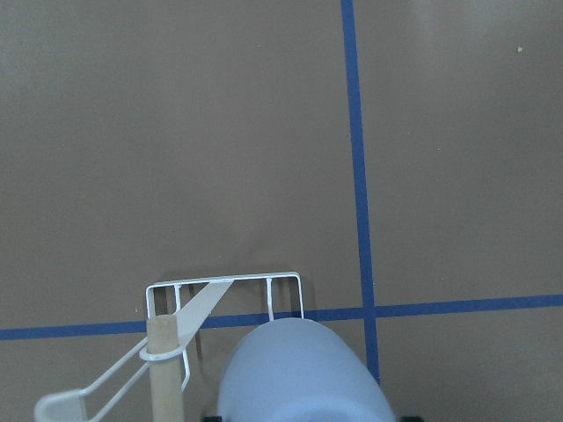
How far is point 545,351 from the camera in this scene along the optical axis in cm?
34.8

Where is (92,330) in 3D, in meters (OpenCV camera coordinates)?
(-0.170, 0.106, 0.367)

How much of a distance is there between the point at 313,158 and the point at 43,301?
27.4cm

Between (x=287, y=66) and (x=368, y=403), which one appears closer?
(x=368, y=403)

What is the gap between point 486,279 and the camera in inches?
13.69

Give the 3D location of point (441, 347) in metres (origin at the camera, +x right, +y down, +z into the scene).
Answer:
(0.138, 0.117, 0.352)

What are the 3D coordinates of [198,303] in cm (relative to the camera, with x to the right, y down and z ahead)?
(-5.7, 6.2, 27.9)

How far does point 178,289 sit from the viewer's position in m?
0.359

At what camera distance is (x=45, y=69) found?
359 mm

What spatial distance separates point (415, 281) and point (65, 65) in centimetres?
35.9

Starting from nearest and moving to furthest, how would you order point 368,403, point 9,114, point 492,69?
point 368,403 → point 492,69 → point 9,114

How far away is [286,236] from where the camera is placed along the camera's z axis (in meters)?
0.355

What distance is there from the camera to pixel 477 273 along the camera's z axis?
1.142 ft

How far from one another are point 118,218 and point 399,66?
276 millimetres

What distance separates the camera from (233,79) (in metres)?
0.351

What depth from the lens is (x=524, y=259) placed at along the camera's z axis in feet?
1.134

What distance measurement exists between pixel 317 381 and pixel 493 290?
0.848 feet

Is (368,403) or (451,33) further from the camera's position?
(451,33)

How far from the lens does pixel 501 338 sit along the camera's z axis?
0.349 m

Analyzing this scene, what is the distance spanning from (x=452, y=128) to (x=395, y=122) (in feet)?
0.157

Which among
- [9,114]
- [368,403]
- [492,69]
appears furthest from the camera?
[9,114]

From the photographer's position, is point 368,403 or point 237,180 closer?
point 368,403

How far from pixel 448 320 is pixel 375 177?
0.139 metres
